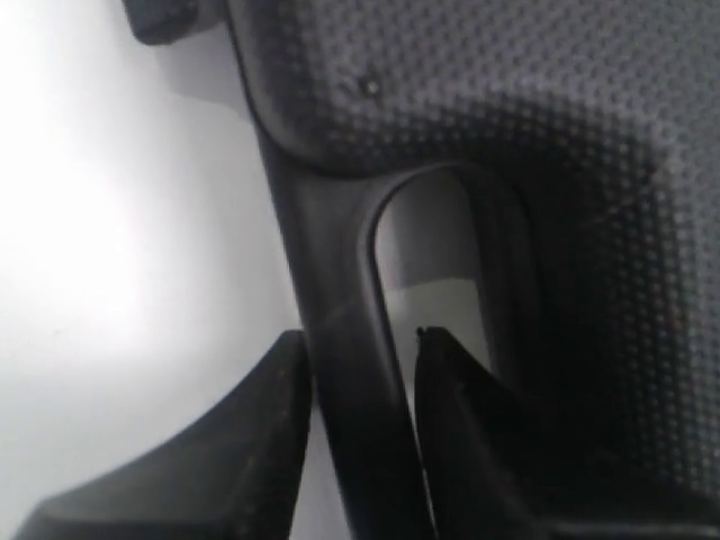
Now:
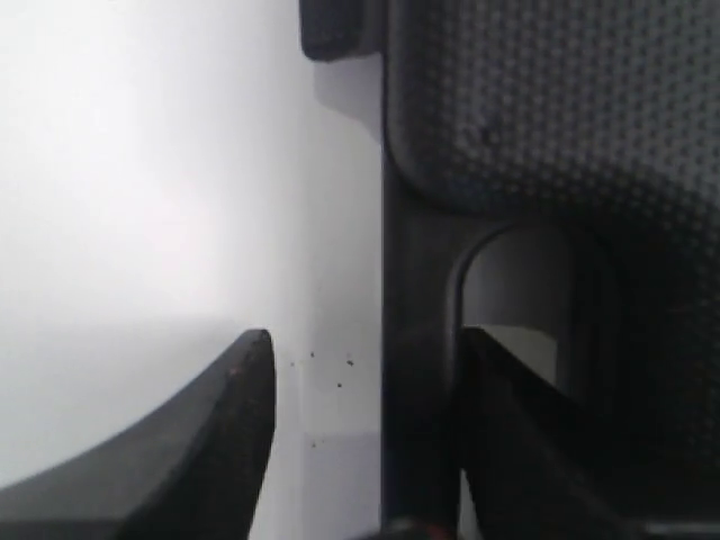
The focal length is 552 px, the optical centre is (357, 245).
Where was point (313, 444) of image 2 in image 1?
out of view
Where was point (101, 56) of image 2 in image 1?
out of view
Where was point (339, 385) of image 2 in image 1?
out of view
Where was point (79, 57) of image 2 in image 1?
out of view
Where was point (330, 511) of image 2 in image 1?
out of view
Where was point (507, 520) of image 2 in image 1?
on the gripper
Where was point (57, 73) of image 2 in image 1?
out of view
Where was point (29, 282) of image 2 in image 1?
out of view
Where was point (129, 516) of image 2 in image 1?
on the gripper
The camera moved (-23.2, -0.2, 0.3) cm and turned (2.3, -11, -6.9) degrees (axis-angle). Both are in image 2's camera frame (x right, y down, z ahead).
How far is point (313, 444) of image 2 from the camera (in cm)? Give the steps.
Same point in image 1: out of view, so can't triangulate
Depth by eye ≈ 14.0 cm
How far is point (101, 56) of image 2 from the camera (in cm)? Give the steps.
Same point in image 1: out of view, so can't triangulate
Depth by eye ≈ 13.0 cm
